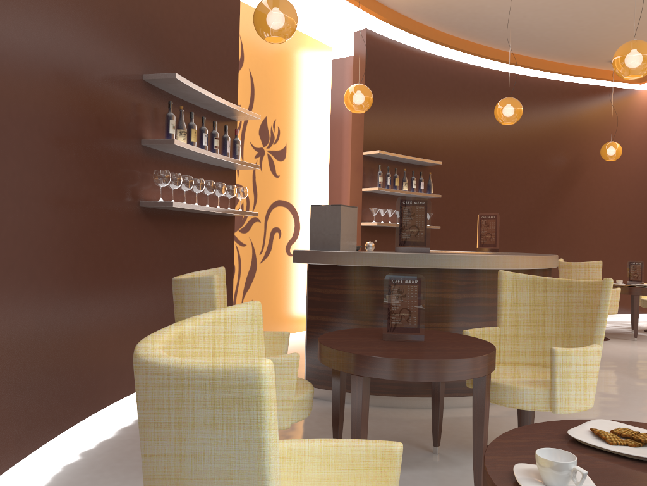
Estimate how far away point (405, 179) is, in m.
7.247
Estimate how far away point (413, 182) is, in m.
7.351
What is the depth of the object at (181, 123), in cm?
414.3
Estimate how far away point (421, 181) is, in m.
7.454
